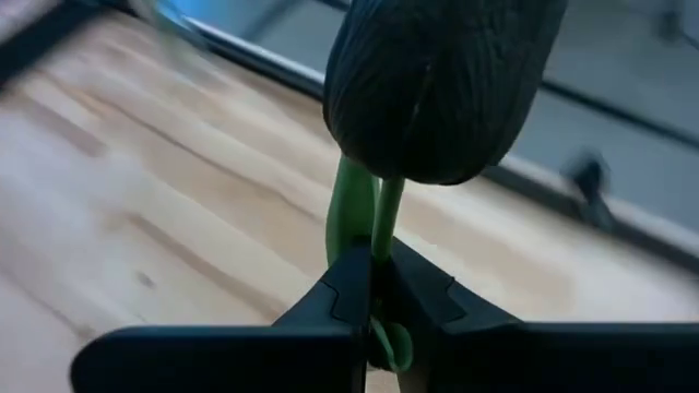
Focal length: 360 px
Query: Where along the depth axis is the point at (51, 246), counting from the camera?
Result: About 37.9 cm
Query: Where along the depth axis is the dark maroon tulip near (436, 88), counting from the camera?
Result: About 7.4 cm
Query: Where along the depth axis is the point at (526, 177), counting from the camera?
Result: About 37.5 cm
